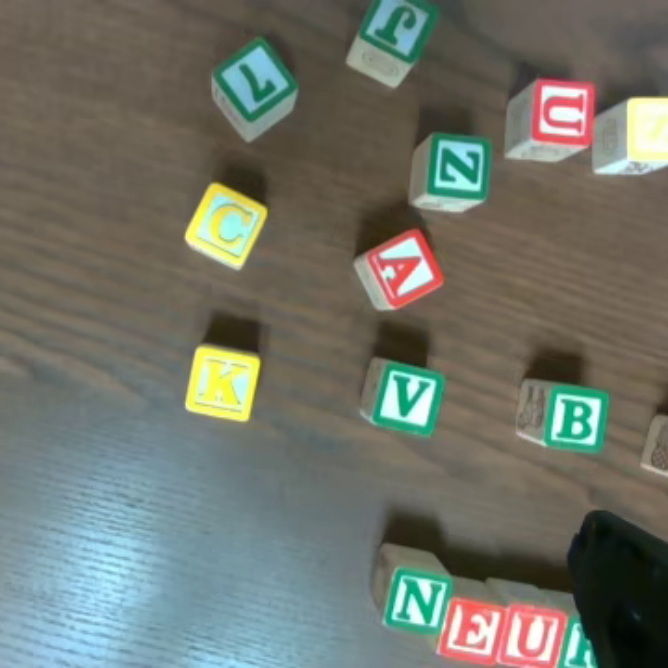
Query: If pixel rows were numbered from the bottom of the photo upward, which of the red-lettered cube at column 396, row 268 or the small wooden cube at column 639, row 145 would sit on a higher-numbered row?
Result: the small wooden cube
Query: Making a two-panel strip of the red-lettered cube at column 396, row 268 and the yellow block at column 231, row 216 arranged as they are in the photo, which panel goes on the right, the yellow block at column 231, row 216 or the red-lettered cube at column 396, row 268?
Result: the red-lettered cube
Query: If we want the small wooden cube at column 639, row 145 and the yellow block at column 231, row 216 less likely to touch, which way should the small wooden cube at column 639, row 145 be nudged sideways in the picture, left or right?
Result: right
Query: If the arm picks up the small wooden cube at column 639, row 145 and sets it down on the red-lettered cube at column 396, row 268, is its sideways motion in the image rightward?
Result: no
